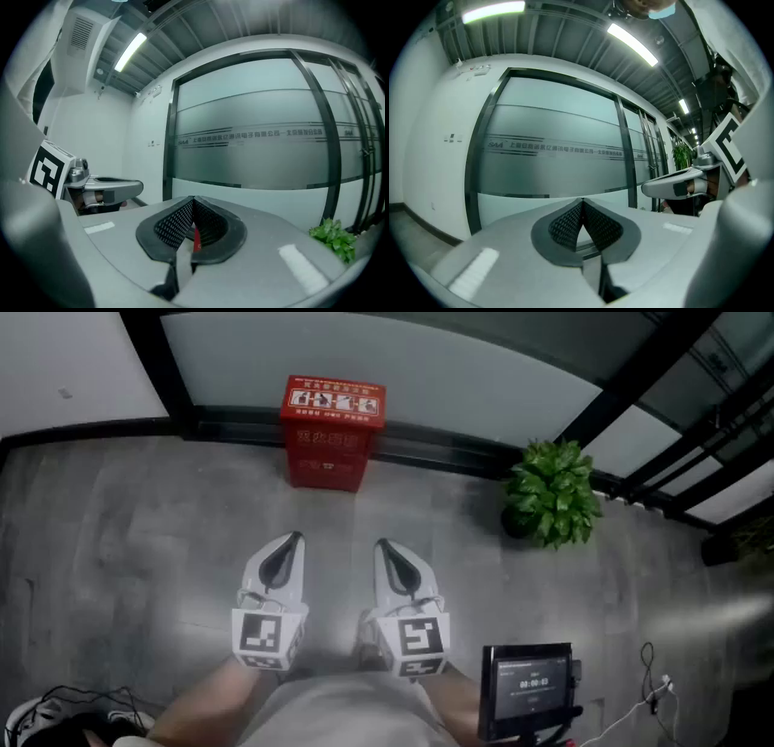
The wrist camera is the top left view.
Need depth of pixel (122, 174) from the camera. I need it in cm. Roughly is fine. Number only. 234
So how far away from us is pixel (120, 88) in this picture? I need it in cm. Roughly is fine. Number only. 226
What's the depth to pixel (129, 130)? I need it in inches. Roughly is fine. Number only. 95
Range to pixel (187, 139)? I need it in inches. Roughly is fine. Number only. 50
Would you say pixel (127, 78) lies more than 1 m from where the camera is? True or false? true
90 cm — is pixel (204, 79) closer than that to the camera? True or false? false
